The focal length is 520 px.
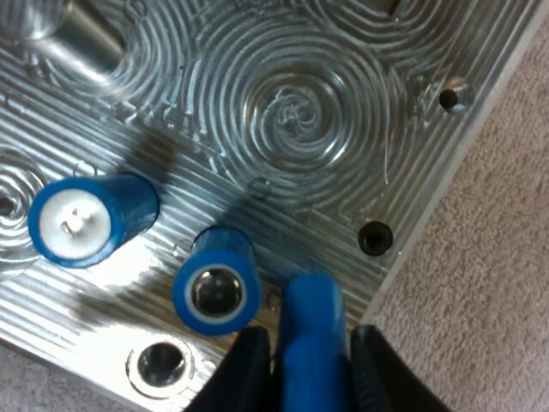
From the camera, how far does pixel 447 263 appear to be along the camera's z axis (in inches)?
8.54

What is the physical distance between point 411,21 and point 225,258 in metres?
0.09

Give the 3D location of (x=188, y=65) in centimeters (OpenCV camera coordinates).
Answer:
(-2.6, -4.1, 14.5)

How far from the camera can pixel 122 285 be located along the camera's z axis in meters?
0.15

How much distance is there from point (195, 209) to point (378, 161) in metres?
0.06

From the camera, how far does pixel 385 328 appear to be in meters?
0.22

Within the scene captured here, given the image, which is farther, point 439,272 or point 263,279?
point 439,272

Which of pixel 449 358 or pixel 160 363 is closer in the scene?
pixel 160 363

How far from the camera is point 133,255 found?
148mm

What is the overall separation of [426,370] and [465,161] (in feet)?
0.29

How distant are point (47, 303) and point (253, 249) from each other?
0.06 meters

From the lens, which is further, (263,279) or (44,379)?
(44,379)

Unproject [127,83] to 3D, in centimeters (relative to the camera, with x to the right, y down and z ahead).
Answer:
(-4.2, -3.6, 14.5)

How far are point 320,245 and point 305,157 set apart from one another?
0.03 metres

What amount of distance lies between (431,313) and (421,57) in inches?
4.35

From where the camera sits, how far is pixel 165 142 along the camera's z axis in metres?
0.15

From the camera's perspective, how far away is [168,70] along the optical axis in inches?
5.72

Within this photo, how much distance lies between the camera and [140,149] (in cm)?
14.7

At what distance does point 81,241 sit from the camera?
10.4 cm

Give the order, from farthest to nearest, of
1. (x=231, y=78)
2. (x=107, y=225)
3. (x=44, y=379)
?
(x=44, y=379) → (x=231, y=78) → (x=107, y=225)

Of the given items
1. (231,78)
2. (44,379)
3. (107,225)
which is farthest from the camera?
(44,379)

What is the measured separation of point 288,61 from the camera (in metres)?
0.15

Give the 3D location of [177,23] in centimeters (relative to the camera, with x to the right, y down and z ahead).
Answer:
(-2.8, -5.2, 14.4)
